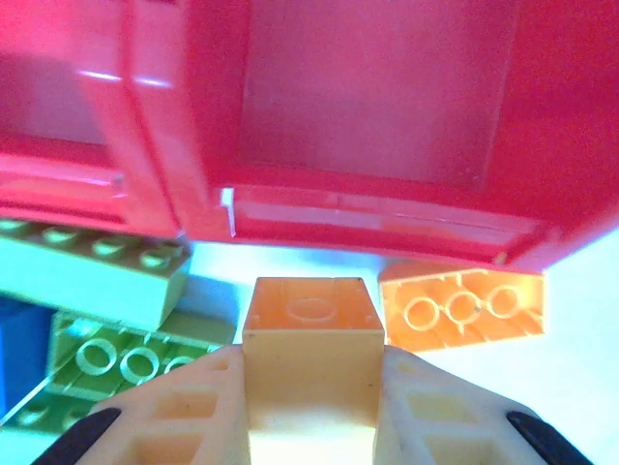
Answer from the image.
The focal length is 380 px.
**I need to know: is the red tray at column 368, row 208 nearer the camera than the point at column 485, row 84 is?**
yes

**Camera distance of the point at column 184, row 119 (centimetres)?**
8

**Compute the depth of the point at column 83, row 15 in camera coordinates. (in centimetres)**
7

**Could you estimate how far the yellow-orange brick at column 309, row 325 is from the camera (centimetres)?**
8

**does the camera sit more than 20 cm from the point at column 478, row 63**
no

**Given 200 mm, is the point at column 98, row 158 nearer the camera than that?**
yes

